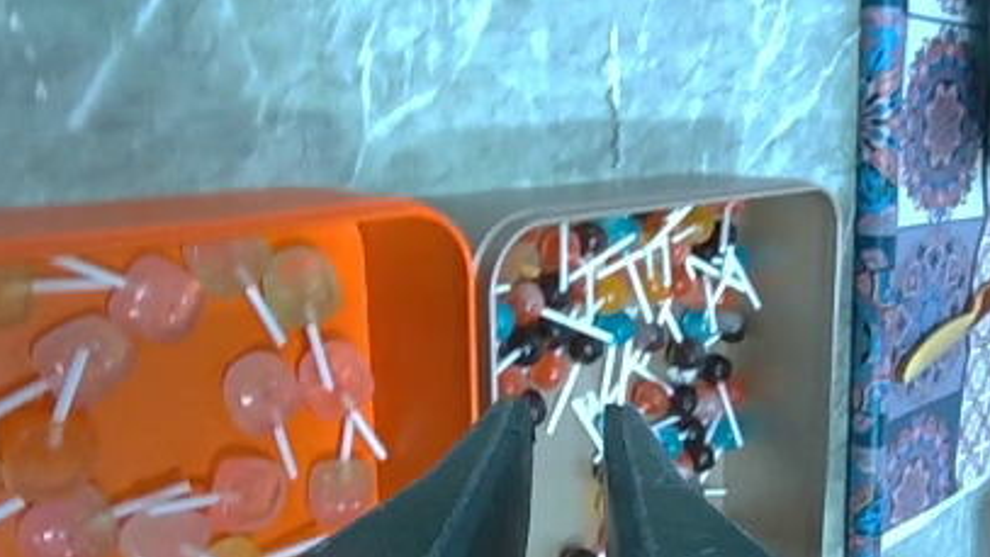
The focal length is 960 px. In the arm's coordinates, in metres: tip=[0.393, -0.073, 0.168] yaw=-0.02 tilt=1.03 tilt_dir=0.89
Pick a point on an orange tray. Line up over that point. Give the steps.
Orange tray: pixel (122, 378)
Where the gripper would land: (184, 318)
Offset right in the picture ≈ -0.016 m
Offset up in the picture ≈ -0.015 m
Picture right, in the arm's axes = (cos(yaw), sin(yaw)) = (cos(-0.02), sin(-0.02)) = (1.000, -0.020)
Picture up, in the arm's axes = (-sin(yaw), cos(yaw)) = (0.020, 1.000)
Move = offset right * picture right + offset up * picture up = -0.016 * (1.000, -0.020) + (-0.015) * (0.020, 1.000) = (-0.016, -0.015) m
Target = tip + move = (0.393, -0.073) + (-0.016, -0.015) = (0.377, -0.088) m
Distance to move = sqrt((-0.016)^2 + (-0.015)^2) = 0.022 m
Lined up before the move (within 0.02 m)? 0.022 >= 0.02, so no
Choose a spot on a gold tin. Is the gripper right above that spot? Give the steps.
Gold tin: pixel (657, 329)
Where the gripper would land: (184, 318)
Offset right in the picture ≈ 0.185 m
Offset up in the picture ≈ -0.022 m
Picture right, in the arm's axes = (cos(yaw), sin(yaw)) = (cos(-0.02), sin(-0.02)) = (1.000, -0.020)
Picture up, in the arm's axes = (-sin(yaw), cos(yaw)) = (0.020, 1.000)
Move = offset right * picture right + offset up * picture up = 0.185 * (1.000, -0.020) + (-0.022) * (0.020, 1.000) = (0.185, -0.026) m
Target = tip + move = (0.393, -0.073) + (0.185, -0.026) = (0.578, -0.099) m
Distance to move = sqrt(0.185^2 + (-0.026)^2) = 0.187 m
Lined up (within 0.02 m)? 0.187 >= 0.02, so no
